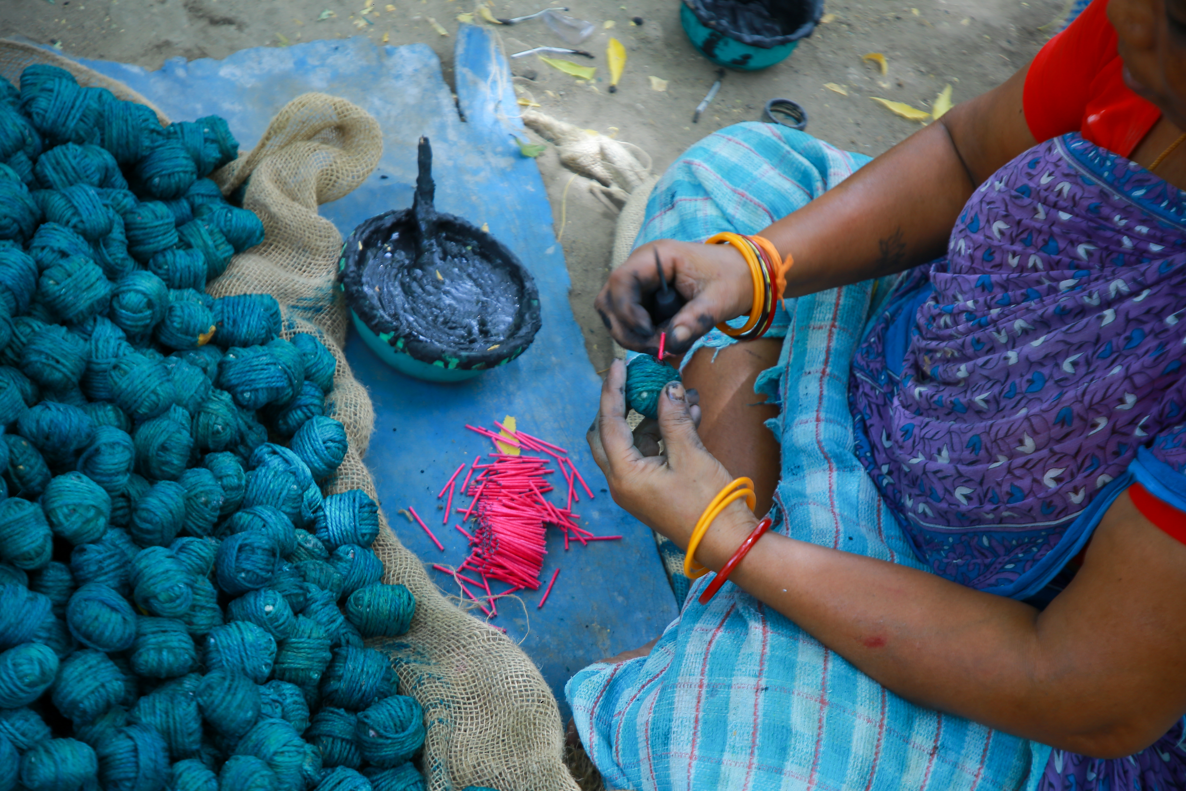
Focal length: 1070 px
farther from camera: the red bangle at (735, 560) or the spot at pixel (1138, 553)? The red bangle at (735, 560)
How far away from the viewer does the yellow bangle at (752, 274) sit? Around 707 mm
is the teal twine ball at (103, 358) further away than 400 mm from cam Yes
Give me the depth of the spot at pixel (1082, 604). Around 521 mm
